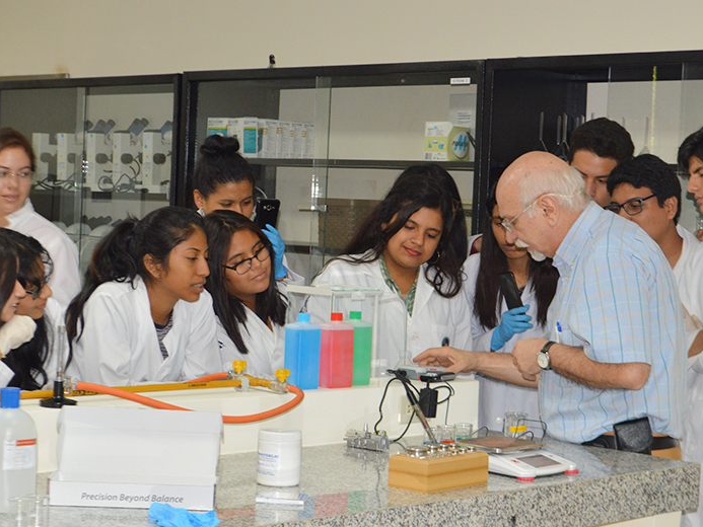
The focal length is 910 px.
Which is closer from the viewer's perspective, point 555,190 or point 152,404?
point 152,404

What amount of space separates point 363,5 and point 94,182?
5.29 ft

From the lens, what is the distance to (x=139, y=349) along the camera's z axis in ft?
7.89

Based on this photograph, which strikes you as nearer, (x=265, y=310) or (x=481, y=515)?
(x=481, y=515)

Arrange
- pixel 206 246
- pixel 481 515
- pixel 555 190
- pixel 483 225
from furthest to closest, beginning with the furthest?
pixel 483 225, pixel 206 246, pixel 555 190, pixel 481 515

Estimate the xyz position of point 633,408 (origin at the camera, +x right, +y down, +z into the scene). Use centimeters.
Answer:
(63, 32, 203)

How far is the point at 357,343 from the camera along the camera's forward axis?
82.7 inches

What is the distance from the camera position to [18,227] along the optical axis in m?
3.25

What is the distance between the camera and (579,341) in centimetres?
205

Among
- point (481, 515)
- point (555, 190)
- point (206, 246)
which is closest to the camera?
point (481, 515)

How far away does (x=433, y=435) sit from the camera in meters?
1.77

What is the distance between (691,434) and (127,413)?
6.86 ft

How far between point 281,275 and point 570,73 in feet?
4.69

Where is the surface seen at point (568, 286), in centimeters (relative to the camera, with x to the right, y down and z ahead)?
(49, 5, 205)

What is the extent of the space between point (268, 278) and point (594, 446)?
1.15 metres

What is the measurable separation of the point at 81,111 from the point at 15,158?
1.50 metres

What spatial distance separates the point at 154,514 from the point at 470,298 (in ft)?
6.03

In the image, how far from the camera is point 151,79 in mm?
4306

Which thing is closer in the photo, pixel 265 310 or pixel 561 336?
pixel 561 336

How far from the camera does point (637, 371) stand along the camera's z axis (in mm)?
1890

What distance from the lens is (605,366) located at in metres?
1.91

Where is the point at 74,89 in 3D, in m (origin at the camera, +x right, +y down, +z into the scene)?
(-1.42, -0.89, 4.66)

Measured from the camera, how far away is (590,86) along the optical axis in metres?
3.80
